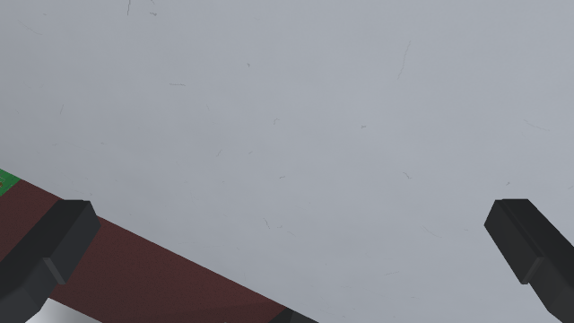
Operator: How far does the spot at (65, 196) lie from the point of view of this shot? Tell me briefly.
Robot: 0.329 m or so.
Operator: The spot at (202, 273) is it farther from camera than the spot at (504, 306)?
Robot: yes
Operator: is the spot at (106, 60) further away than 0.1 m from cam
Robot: yes
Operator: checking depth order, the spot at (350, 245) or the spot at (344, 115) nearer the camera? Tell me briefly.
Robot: The spot at (344, 115) is nearer the lens.
